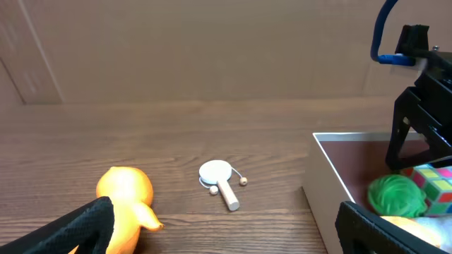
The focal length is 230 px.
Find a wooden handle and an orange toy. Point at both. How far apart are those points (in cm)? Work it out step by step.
Wooden handle: at (231, 200), depth ≈ 29.6 cm
Orange toy: at (124, 184), depth ≈ 26.2 cm
Difference in the image plane ≈ 12.6 cm
Depth difference = 29.6 − 26.2 = 3.4 cm
Total distance = √(difference in the image plane² + depth difference²) = √(12.6² + 3.4²) = 13.1 cm
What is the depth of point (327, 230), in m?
0.248
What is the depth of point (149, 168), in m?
0.376
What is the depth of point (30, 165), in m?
0.387
